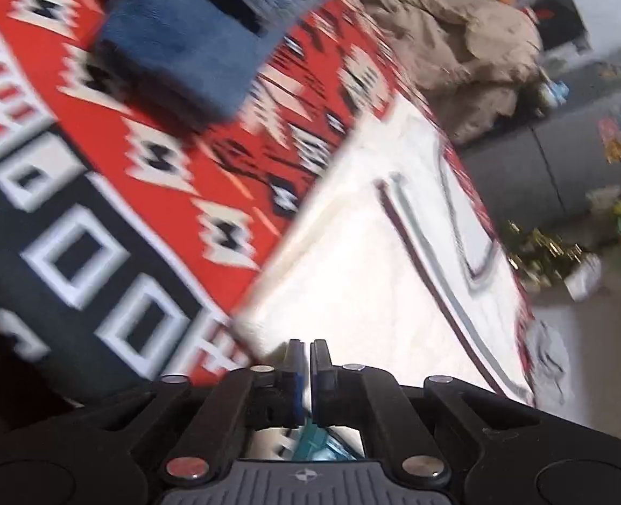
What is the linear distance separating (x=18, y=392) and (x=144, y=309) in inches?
2.01

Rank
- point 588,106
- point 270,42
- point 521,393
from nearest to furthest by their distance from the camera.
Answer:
point 270,42 < point 521,393 < point 588,106

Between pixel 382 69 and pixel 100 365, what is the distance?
42.0 centimetres

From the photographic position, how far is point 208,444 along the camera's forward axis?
0.07m

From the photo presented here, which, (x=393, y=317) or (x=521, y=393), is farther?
(x=521, y=393)

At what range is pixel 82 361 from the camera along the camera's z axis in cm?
10.0

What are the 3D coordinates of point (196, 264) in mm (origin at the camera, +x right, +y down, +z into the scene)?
(-43, 4, 147)

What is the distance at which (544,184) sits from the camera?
156.3 cm

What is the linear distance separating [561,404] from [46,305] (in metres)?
0.74

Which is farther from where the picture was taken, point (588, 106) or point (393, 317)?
point (588, 106)

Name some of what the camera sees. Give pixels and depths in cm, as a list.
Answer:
- red patterned blanket [39,59]: 11.1 cm
- cream sweater [362,269]: 21.9 cm

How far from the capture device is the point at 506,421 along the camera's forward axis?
74mm

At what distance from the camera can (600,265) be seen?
1283 mm

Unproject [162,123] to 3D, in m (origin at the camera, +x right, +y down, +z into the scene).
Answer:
(-0.061, -0.054, 0.152)

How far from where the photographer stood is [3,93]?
0.321 feet

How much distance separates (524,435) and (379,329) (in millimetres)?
152

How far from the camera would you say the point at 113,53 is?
4.88 inches

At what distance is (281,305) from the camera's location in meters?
0.16
